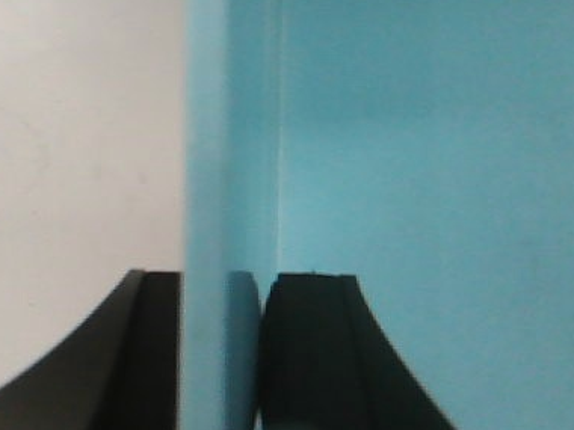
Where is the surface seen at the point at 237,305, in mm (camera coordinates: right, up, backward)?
(-6, -11, -89)

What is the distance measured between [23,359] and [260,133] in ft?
0.512

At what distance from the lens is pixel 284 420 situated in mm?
80

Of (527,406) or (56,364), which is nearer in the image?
(56,364)

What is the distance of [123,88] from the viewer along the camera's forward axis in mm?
285

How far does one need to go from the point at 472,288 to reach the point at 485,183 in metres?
0.026

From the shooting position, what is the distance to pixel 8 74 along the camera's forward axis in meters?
0.285

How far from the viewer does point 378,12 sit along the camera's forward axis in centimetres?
19.8

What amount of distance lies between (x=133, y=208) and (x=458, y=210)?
0.138 meters

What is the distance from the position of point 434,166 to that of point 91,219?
0.145 m

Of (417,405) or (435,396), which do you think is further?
(435,396)

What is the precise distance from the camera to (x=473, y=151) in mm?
188

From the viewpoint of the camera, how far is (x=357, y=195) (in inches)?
7.96

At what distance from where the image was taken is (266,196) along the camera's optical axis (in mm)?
189

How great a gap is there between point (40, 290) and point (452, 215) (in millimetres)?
167

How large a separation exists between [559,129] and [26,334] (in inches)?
7.99

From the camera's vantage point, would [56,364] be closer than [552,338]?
Yes

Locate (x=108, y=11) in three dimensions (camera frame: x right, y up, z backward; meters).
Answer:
(-0.071, 0.081, -0.287)

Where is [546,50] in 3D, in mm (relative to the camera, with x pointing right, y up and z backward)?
(60, 39, -179)

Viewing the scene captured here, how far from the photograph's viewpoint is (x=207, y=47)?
0.115 meters

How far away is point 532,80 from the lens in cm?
18.0
